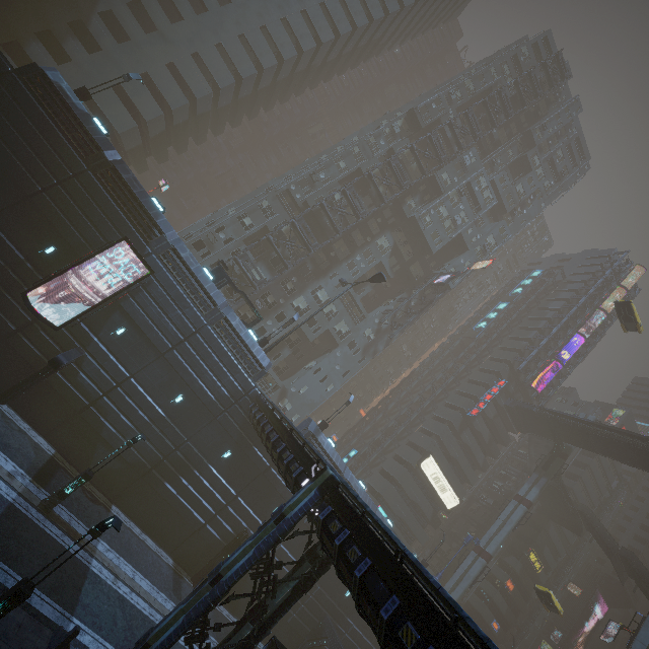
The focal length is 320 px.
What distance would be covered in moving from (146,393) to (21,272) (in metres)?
10.2

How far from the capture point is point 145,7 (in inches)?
1293

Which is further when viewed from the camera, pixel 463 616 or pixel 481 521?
pixel 481 521

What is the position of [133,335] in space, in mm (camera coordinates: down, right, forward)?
(717, -12867, 21844)

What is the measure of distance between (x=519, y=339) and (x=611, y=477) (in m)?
36.1

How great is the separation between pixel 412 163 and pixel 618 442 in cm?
4372

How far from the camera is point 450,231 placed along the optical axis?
46.6 metres

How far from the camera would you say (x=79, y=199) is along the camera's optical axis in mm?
20094

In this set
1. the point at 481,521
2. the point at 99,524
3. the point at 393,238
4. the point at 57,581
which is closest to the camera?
the point at 99,524

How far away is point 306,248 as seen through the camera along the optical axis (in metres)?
38.6

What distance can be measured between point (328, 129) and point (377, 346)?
57537mm

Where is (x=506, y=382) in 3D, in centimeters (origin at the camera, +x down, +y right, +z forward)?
(903, 2819, 5025)

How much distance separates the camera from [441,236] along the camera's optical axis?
4584cm

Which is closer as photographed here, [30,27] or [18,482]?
[18,482]

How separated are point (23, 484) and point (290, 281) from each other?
29.8m

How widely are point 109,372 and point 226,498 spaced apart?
12.6 meters

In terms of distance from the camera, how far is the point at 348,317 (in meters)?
44.1

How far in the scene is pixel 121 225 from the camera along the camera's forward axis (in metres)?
21.0

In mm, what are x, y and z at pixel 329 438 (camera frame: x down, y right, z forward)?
(10624, 425, 30219)

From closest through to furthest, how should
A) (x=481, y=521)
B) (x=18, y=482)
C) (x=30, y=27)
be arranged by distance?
(x=18, y=482) → (x=30, y=27) → (x=481, y=521)

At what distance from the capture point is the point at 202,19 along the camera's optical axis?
34906mm

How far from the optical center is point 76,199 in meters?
20.0

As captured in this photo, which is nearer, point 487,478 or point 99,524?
point 99,524
